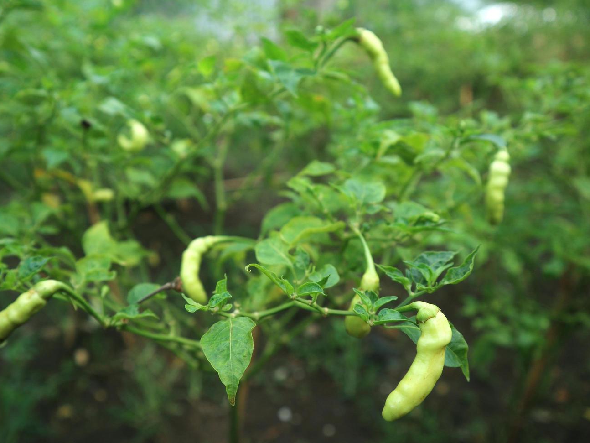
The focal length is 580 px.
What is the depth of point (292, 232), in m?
0.310
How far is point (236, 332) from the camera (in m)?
0.258
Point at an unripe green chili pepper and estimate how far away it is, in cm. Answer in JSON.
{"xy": [421, 362], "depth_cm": 24.2}
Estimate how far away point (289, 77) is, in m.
0.320
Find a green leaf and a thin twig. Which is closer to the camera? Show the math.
Green leaf: at (229, 351), depth ~ 25.1 cm
Thin twig: at (163, 288), depth ~ 29.5 cm
Compare the depths: 25.1 < 29.5
Closer to the camera: green leaf
